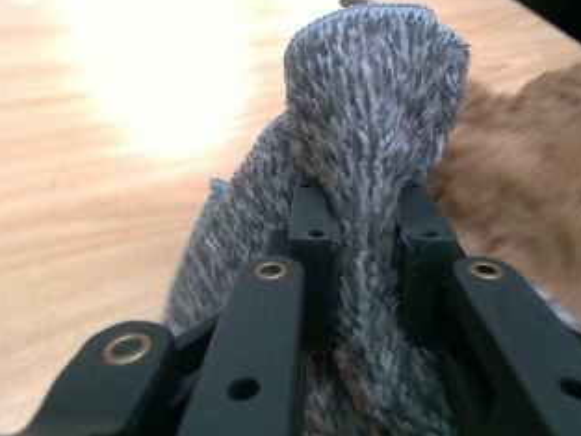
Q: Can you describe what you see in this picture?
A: My black gripper fingers are pinching a grey fuzzy cloth over a light wood-grain surface, with something brown and fluffy out of focus on the right.
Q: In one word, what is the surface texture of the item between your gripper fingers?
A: Fuzzy
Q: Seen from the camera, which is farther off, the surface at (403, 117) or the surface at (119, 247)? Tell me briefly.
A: The farther one is the surface at (119, 247).
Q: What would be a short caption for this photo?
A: Gripper holding a grey fuzzy cloth
